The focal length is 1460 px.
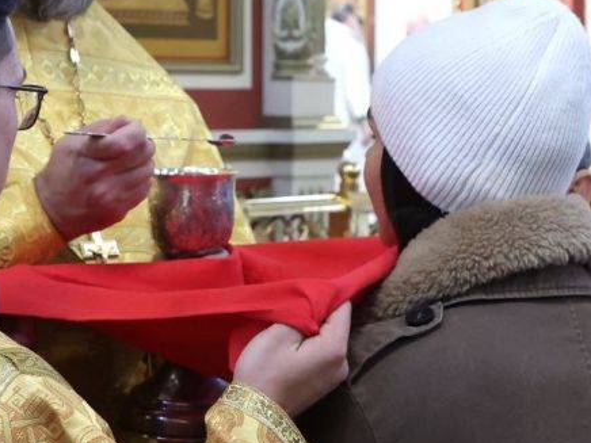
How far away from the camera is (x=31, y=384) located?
137cm

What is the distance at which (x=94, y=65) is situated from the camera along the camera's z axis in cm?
276

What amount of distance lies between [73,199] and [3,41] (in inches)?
23.2

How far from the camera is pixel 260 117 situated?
7150 mm

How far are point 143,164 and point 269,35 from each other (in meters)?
5.11

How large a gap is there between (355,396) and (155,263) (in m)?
0.51

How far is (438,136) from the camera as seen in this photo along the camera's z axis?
159cm

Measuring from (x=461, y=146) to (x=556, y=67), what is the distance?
137 mm

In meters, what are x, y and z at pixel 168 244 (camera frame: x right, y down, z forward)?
(-0.18, 0.03, 2.09)

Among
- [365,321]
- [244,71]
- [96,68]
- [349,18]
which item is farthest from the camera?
[349,18]

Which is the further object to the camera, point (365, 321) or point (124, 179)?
point (124, 179)

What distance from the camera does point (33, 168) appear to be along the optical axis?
97.3 inches

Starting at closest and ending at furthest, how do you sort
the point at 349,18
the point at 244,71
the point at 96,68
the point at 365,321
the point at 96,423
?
the point at 96,423
the point at 365,321
the point at 96,68
the point at 244,71
the point at 349,18

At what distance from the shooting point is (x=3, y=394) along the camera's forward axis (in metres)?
1.35

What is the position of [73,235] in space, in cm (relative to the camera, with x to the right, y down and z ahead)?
(-33, 2, 219)

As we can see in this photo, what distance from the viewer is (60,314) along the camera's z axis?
5.85ft

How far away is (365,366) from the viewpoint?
1592 millimetres

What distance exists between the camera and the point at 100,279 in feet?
6.33

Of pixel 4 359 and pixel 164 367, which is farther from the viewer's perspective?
pixel 164 367

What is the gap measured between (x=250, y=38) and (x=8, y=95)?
220 inches

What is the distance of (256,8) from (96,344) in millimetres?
5126

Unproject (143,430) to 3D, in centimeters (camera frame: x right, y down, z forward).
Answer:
(-20, 27, 192)
